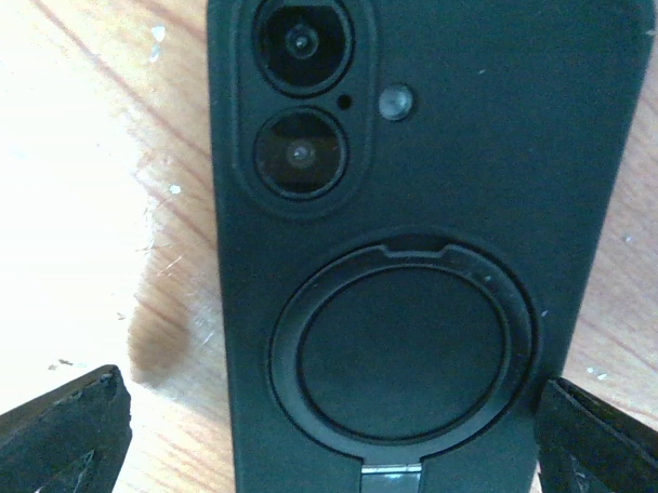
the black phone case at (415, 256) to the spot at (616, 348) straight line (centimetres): 7
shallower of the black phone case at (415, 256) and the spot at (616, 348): black phone case at (415, 256)
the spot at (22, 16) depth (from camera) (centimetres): 7
